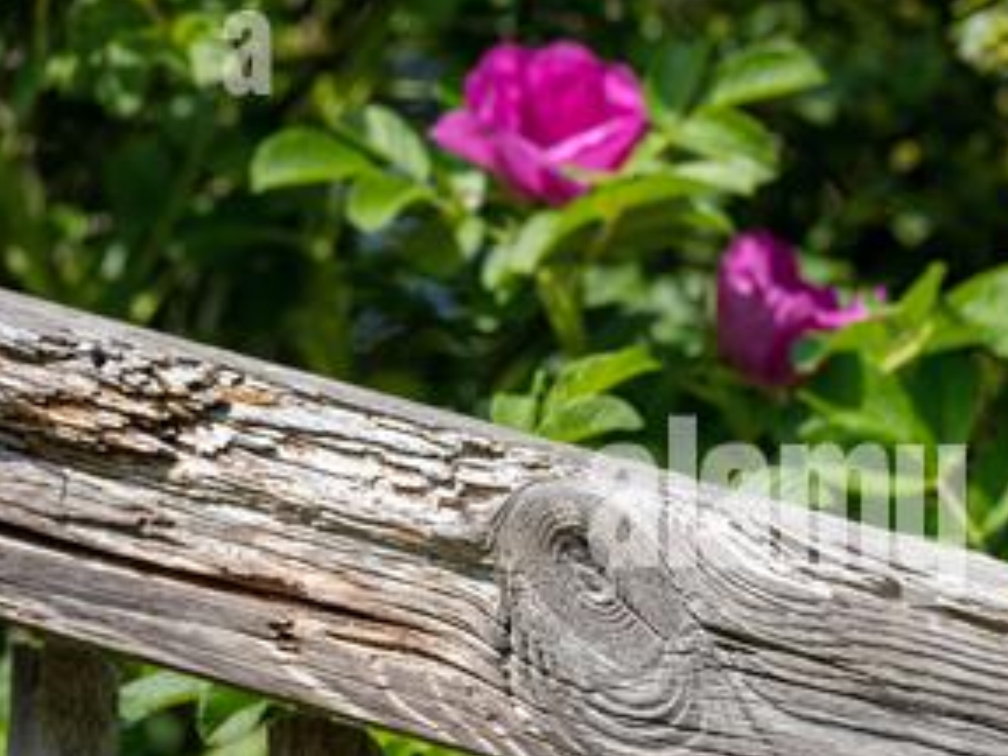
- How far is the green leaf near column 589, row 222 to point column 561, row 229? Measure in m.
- 0.02m
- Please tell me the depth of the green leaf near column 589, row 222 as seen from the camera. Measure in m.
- 1.21m
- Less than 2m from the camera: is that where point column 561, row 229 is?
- yes
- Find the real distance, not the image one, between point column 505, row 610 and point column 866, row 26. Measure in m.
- 0.65m
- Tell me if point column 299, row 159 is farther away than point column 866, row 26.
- no
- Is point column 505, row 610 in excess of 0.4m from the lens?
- yes
